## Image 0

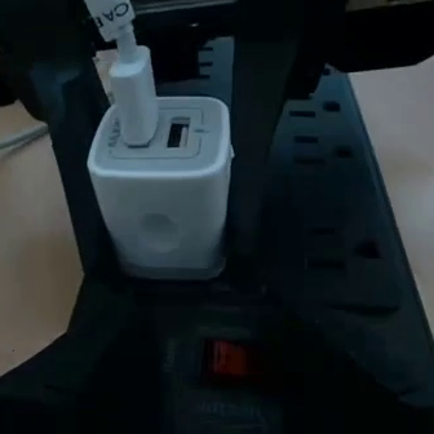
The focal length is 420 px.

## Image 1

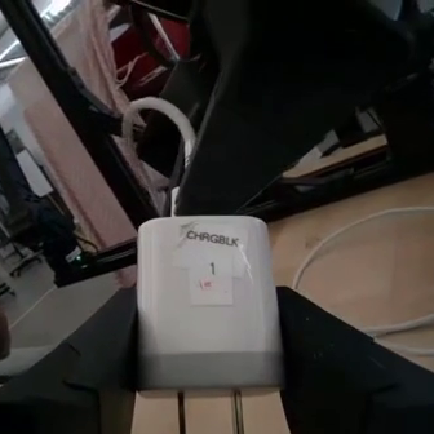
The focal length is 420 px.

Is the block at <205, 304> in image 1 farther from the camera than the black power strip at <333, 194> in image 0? no
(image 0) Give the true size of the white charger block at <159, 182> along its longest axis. 44 mm
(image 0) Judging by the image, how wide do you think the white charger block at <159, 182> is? 29 mm
